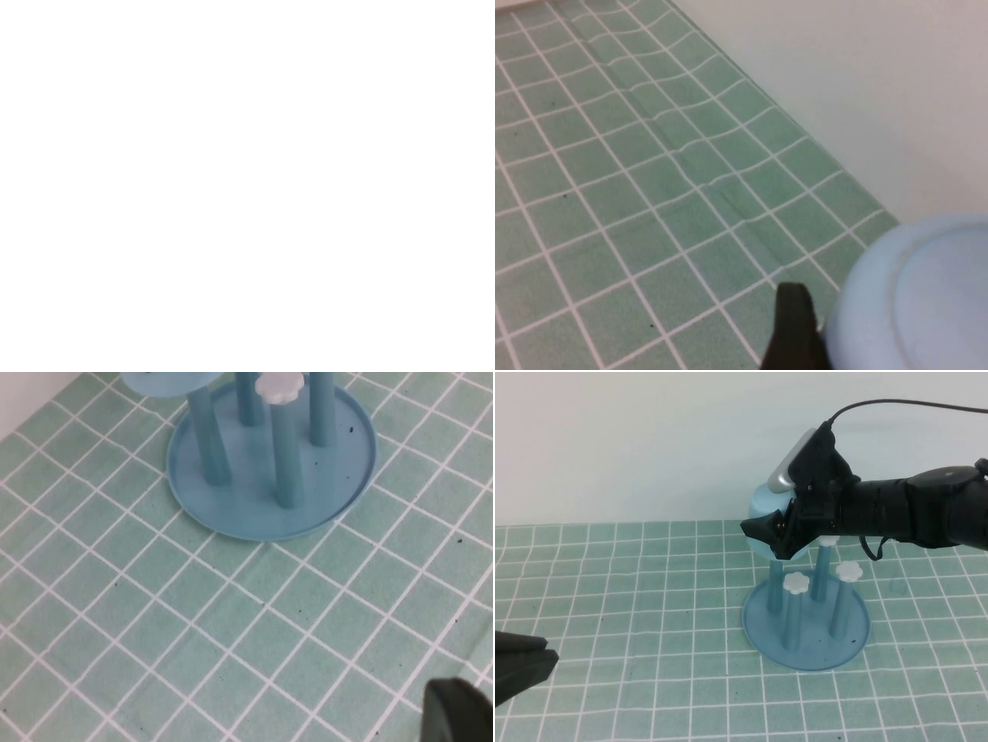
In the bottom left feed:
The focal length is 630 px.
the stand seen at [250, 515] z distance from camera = 534 millimetres
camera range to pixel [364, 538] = 515 millimetres
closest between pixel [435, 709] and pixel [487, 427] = Pixel [435, 709]
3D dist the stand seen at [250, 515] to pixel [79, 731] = 217 millimetres
